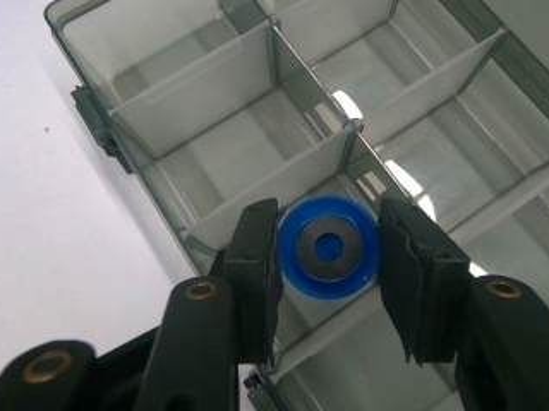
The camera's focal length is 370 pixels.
Check whether the distance from the camera to the point at (524, 79) is below 8 cm.
[a] No [b] Yes
Answer:
a
Measure how much further back the point at (129, 95) is relative to the point at (548, 79).
[a] 5.4 cm [b] 3.0 cm
Answer:
a
Can you tell me whether the point at (299, 279) or the point at (534, 182) is closer to the camera?
[a] the point at (534, 182) [b] the point at (299, 279)
Answer:
b
So how far away from us is the point at (271, 375) in this picture?
[a] 22.0 cm [b] 10.1 cm
Answer:
b
What's the range from the camera to the point at (323, 362)?
[a] 40.4 cm [b] 19.8 cm [c] 28.3 cm [d] 13.8 cm
Answer:
d
